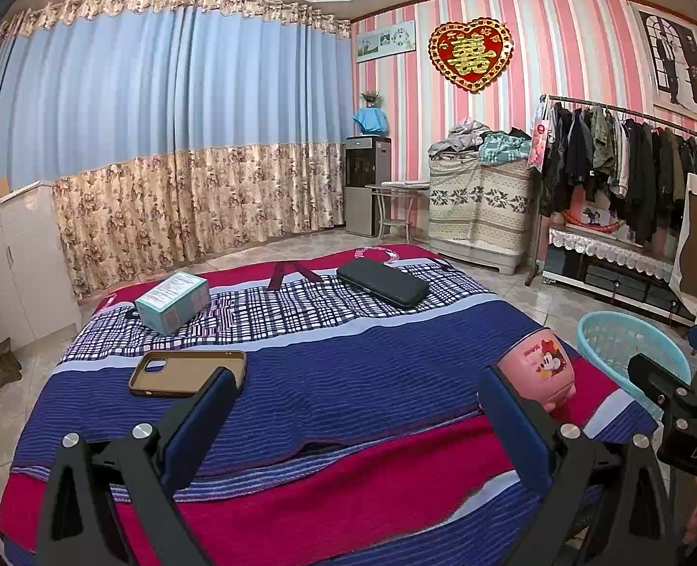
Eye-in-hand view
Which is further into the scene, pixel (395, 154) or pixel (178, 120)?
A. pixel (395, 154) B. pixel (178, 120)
A
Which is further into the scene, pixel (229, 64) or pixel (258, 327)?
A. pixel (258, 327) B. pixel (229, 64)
B
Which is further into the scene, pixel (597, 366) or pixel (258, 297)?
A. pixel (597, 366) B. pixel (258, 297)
B
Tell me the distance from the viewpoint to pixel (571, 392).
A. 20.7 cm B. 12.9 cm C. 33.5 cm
A
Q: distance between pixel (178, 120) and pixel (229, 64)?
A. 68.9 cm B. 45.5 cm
A
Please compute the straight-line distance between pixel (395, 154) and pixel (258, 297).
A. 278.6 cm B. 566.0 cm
A
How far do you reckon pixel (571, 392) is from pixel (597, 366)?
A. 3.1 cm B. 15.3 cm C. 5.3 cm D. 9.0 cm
B
